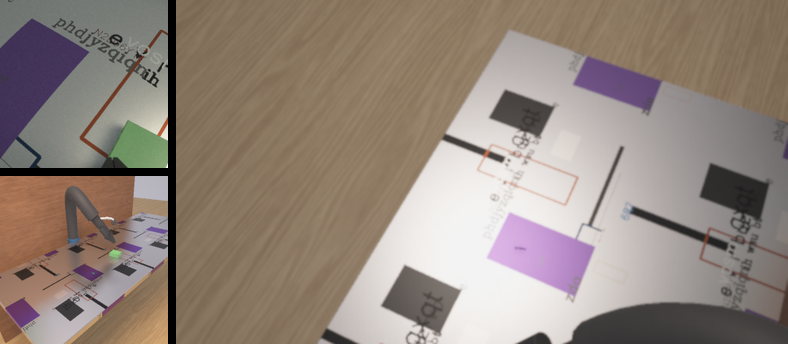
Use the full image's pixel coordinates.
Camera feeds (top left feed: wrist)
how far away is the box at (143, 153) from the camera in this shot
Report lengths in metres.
approx. 0.155 m
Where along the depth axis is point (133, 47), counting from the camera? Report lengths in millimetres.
approx. 229 mm
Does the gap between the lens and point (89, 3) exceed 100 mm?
yes
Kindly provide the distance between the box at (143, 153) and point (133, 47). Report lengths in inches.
approx. 4.8 in
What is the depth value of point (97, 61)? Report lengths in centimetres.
approx. 22.2 cm
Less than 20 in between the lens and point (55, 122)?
yes
